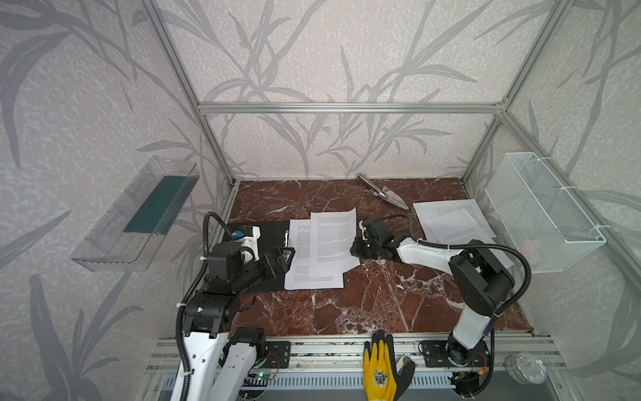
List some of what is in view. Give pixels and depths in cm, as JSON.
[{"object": "aluminium frame post", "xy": [224, 165], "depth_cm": 117.4}, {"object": "yellow black work glove", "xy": [383, 381], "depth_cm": 69.5}, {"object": "silver metal trowel", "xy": [384, 192], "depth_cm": 117.7}]
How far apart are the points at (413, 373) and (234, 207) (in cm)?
93.8
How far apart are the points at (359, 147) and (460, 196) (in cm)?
53.6
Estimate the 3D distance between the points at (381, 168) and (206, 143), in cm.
80.9
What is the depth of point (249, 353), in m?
0.619
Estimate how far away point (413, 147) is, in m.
1.146
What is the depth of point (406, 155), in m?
1.180
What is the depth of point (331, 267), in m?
0.938
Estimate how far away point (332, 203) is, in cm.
114.8
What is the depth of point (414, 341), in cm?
79.6
